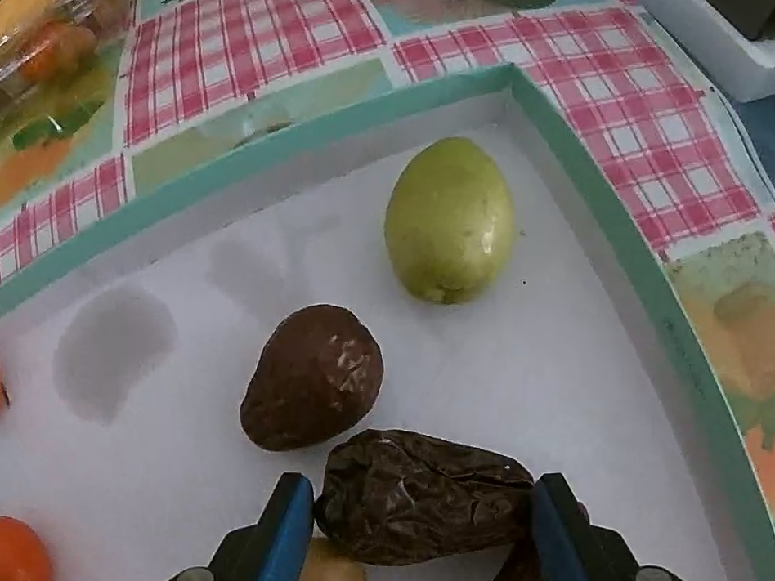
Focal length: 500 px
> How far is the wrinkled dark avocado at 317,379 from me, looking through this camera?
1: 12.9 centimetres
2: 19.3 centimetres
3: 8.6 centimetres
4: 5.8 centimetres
1
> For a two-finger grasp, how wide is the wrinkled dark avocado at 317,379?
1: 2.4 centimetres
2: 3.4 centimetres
2
